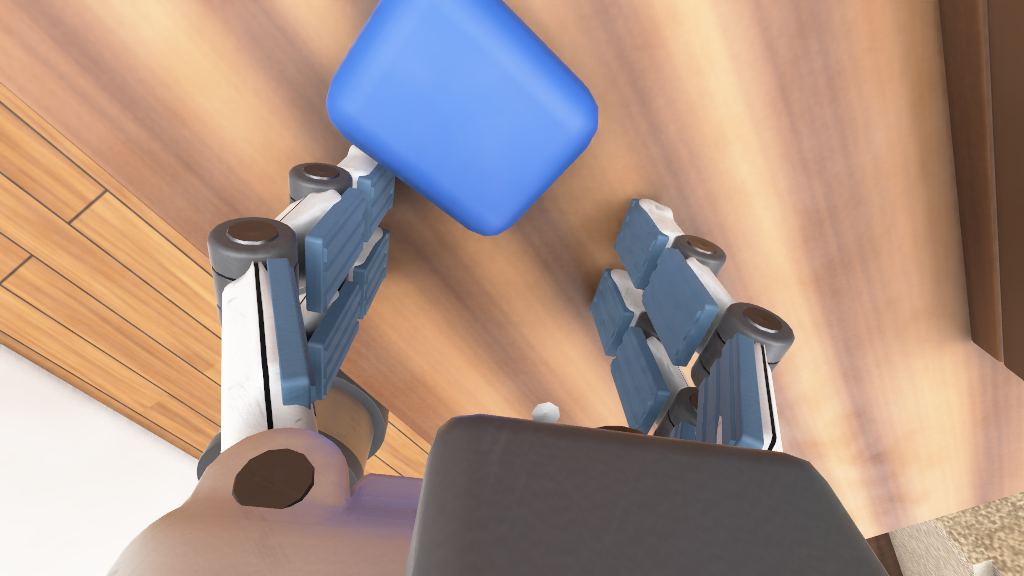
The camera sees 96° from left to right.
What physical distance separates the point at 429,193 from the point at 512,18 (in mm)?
46

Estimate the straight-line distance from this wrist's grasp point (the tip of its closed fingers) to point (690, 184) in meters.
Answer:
0.068

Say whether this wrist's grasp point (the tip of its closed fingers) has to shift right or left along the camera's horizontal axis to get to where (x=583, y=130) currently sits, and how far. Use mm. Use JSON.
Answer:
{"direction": "right", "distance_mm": 21}

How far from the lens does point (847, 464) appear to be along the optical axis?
24.4cm

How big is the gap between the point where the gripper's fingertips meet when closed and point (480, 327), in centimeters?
4.4

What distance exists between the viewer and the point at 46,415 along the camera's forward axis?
1.189 m

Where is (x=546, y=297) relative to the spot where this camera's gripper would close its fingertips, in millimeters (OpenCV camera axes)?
(16, 13, 28)

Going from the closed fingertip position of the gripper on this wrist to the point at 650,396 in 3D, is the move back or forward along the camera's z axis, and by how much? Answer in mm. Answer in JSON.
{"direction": "back", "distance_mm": 28}

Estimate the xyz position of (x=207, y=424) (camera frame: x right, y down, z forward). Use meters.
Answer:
(-0.898, 0.403, 1.371)

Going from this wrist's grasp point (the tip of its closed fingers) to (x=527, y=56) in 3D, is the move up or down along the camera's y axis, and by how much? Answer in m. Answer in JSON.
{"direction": "up", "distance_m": 0.044}

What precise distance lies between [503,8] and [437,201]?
0.159 ft

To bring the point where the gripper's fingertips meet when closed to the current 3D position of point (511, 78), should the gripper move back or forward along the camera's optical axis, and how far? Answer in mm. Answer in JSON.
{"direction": "back", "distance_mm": 43}

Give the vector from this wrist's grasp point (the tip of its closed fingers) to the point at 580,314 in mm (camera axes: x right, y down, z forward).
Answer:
(30, 20, 34)

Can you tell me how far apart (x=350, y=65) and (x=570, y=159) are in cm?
5.7

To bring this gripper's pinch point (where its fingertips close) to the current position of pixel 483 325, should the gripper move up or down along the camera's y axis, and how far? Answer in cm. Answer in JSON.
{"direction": "down", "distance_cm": 2.4}

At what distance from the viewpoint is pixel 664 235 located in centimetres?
13.4

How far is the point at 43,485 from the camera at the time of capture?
1121 millimetres

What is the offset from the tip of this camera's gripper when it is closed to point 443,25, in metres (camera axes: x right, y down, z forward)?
(-0.012, -0.048, -0.049)

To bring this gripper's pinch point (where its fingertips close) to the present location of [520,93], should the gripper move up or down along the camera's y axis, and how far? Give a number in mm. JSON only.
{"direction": "up", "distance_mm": 36}

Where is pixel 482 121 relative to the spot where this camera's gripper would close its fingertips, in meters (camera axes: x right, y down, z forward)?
(-0.004, -0.031, -0.038)
